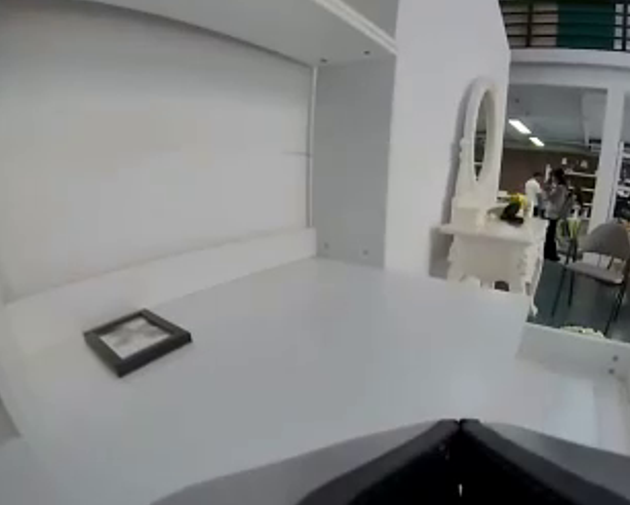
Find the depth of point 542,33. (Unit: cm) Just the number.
285
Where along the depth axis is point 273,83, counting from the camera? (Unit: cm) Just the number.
74
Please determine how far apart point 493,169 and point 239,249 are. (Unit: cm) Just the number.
184
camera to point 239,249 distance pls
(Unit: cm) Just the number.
73
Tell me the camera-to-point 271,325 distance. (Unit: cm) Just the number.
51
